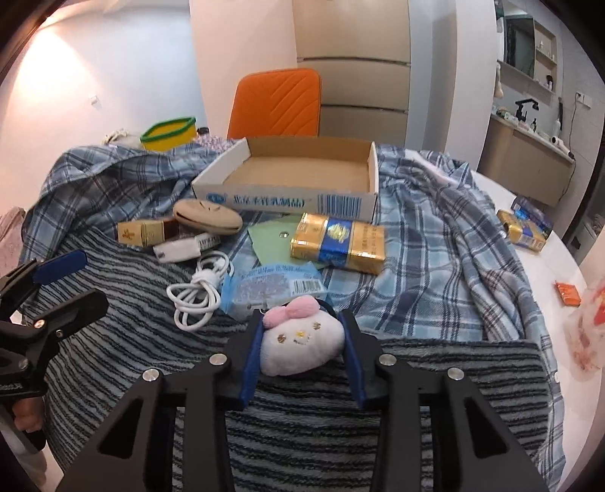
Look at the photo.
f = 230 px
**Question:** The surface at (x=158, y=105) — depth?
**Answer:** 206.3 centimetres

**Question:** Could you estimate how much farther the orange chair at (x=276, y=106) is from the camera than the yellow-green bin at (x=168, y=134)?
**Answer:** 22.3 centimetres

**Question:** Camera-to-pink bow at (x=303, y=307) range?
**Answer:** 10.7 centimetres

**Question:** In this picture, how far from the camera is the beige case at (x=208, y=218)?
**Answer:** 21.9 centimetres

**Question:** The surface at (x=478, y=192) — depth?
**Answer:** 27.1 centimetres

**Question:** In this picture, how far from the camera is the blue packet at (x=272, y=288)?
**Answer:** 16.5 centimetres

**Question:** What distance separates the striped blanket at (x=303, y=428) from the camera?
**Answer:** 8.8 centimetres

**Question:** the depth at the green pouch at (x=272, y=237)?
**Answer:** 24.9 centimetres

